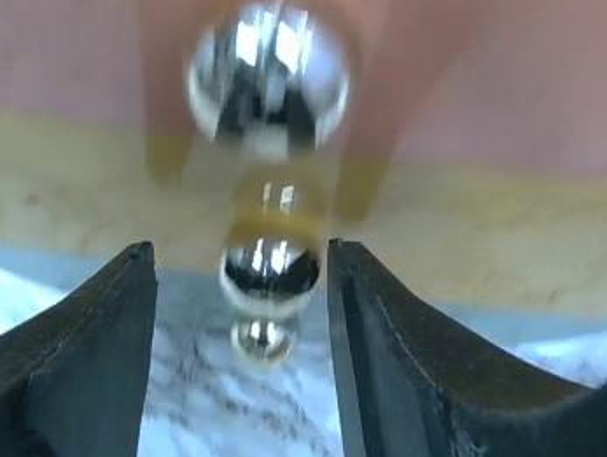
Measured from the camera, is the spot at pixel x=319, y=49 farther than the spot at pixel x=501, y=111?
no
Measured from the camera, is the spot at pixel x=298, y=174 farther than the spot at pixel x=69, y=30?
yes
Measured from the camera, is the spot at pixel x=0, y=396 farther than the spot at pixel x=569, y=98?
no
